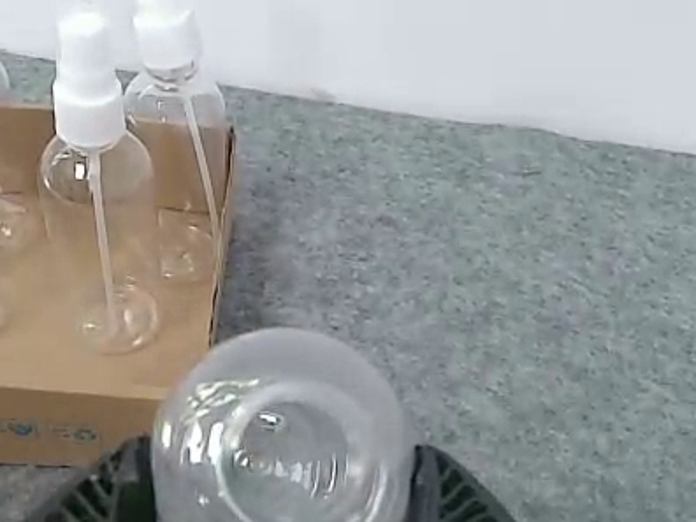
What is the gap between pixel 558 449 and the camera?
32.3 centimetres

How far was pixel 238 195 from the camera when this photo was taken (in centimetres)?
41.1

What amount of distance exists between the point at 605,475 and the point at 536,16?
245mm

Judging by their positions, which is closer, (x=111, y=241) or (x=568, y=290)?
(x=111, y=241)

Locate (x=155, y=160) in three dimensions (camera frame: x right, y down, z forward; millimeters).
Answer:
(-83, -43, 340)

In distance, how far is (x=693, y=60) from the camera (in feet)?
1.46

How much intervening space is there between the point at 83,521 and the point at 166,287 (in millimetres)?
258

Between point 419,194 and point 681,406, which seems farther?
point 419,194

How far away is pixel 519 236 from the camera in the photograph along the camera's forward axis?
0.41m

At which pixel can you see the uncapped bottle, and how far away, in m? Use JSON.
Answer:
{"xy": [283, 447], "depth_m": 0.124}

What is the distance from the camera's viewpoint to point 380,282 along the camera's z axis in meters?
0.38

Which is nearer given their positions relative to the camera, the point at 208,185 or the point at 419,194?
the point at 208,185

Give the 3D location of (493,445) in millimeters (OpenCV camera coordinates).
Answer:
(58, 74, 321)

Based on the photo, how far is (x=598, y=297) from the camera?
385 mm

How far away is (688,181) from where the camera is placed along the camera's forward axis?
1.495 ft

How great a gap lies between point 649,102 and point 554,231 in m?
0.11

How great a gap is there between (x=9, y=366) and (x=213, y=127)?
0.426 ft

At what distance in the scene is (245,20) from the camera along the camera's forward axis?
0.46 m
